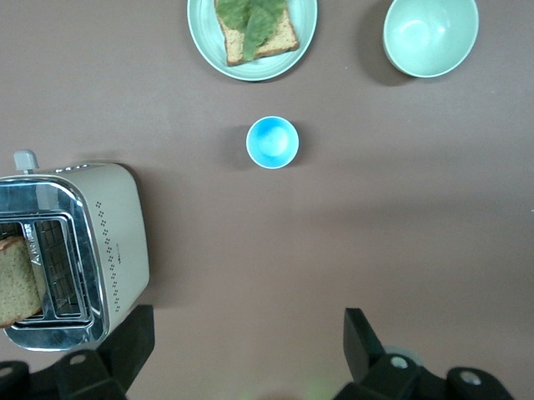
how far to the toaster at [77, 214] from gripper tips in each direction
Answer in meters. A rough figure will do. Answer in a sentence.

The toaster at [77, 214] is 0.24 m left, 0.03 m up and 0.25 m forward.

